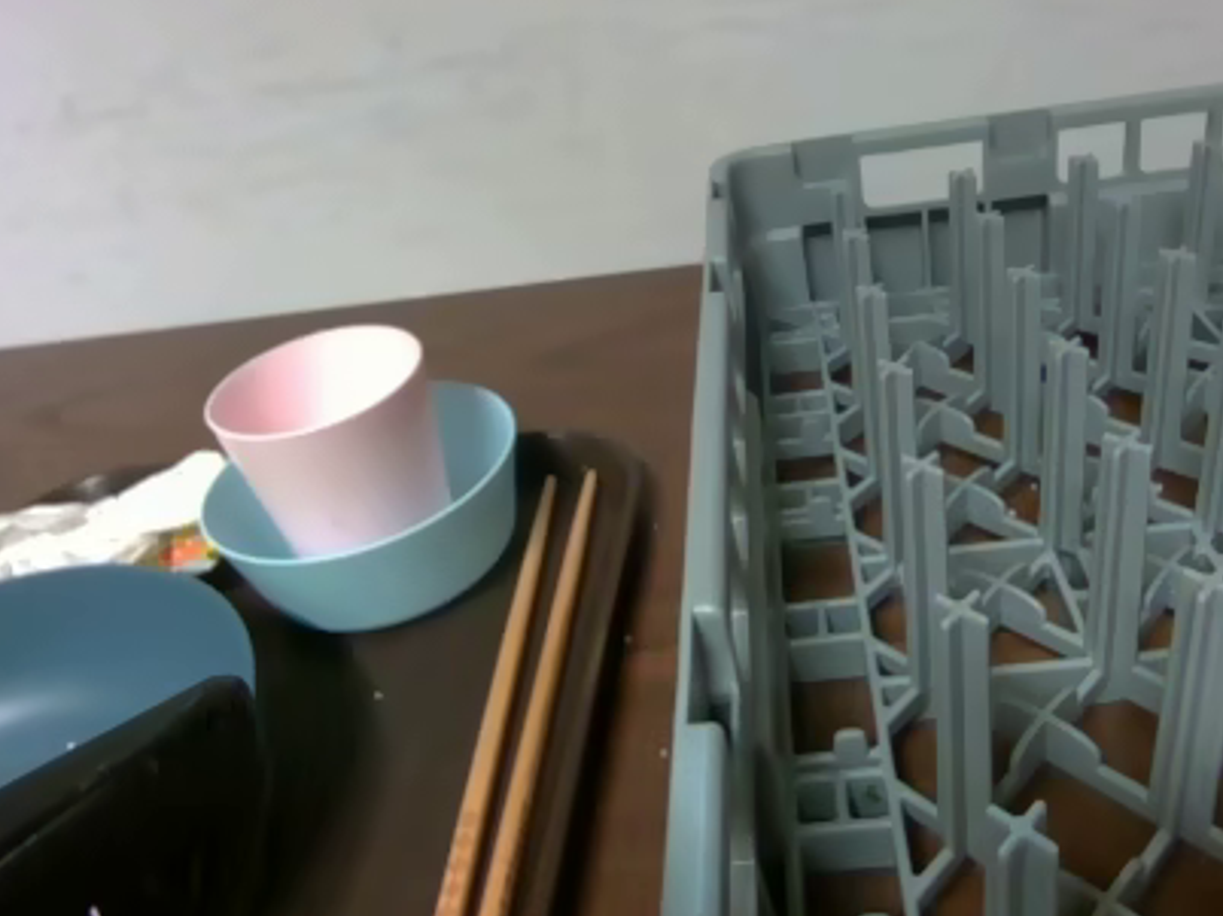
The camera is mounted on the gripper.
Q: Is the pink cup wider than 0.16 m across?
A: No.
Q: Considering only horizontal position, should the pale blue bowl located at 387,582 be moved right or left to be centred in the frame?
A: Right.
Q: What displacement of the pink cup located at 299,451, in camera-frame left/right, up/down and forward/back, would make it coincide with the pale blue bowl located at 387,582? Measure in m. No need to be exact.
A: Right 0.02 m, down 0.05 m, forward 0.02 m.
